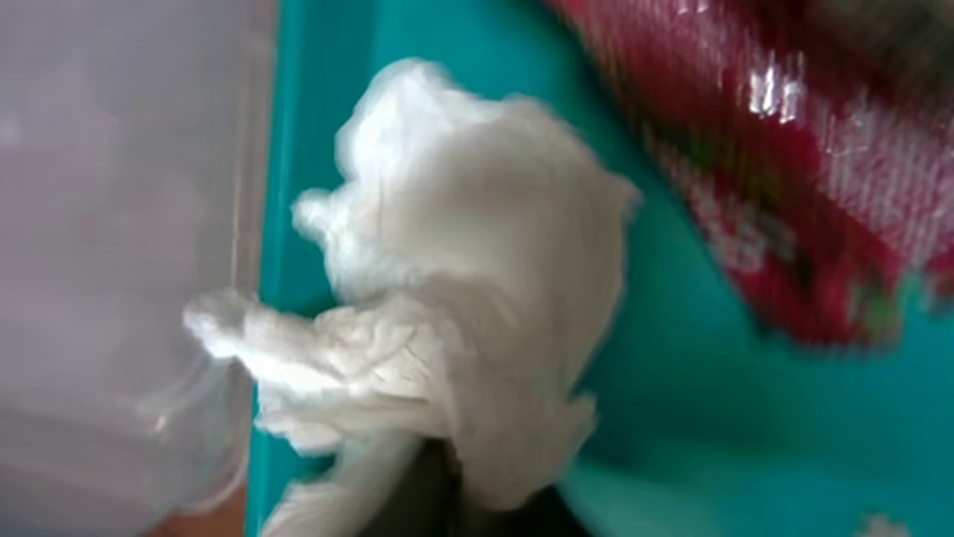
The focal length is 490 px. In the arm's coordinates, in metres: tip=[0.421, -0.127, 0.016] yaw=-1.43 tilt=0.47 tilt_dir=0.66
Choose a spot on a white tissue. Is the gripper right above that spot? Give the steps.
White tissue: pixel (465, 230)
Going straight down, the gripper lands at: (473, 441)
Offset right in the image ≈ 0.000 m
Offset up in the image ≈ 0.040 m
Image right, in the arm's axes = (cos(yaw), sin(yaw)) = (cos(-1.43), sin(-1.43)) = (0.140, -0.990)
Image up, in the arm's axes = (-sin(yaw), cos(yaw)) = (0.990, 0.140)
Move = offset right × image right + offset up × image up = 0.000 × (0.140, -0.990) + 0.040 × (0.990, 0.140) = (0.040, 0.006) m
Target = tip + move = (0.421, -0.127) + (0.040, 0.006) = (0.461, -0.121) m
Length of the move = √(0.040² + 0.006²) = 0.040 m
Lined up (within 0.02 m)? 0.040 ≥ 0.02, so no
